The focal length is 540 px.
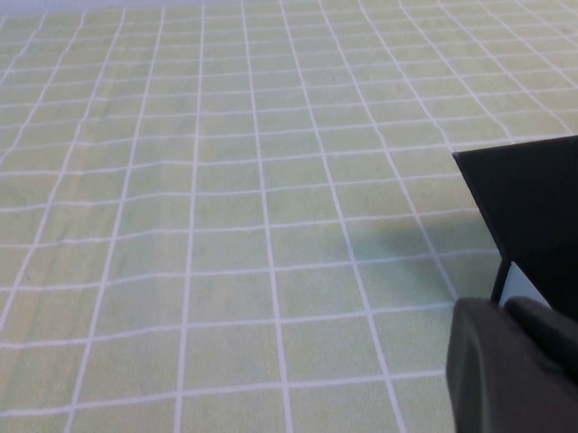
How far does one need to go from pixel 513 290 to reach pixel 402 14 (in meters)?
0.479

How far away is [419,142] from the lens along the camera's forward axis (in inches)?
16.88

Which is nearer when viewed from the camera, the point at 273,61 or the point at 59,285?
the point at 59,285

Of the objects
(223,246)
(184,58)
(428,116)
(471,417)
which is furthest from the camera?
(184,58)

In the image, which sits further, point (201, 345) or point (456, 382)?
point (201, 345)

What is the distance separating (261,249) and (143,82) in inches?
11.29

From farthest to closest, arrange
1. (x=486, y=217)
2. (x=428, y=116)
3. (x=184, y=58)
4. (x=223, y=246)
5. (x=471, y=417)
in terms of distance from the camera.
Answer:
(x=184, y=58) → (x=428, y=116) → (x=223, y=246) → (x=486, y=217) → (x=471, y=417)

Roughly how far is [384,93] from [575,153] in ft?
0.771

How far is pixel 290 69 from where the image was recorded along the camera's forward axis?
55.3 centimetres

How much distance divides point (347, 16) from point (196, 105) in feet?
0.874

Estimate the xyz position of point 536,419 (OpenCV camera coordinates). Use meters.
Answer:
(0.032, 0.025, 0.070)

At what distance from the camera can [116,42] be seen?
0.633 m

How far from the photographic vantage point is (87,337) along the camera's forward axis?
29.2 cm

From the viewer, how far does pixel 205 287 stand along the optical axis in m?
0.317

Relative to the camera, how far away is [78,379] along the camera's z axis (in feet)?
0.891

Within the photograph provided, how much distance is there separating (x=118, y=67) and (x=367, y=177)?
32.5 cm

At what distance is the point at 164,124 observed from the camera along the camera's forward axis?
18.70 inches

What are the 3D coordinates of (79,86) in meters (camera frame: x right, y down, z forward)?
(-0.204, -0.137, 0.545)

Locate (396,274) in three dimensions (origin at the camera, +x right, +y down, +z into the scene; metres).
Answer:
(0.065, 0.029, 0.317)

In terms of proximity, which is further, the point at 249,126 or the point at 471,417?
the point at 249,126

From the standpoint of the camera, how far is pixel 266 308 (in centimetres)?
30.2

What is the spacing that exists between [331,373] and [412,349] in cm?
4.3

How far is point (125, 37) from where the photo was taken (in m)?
0.645
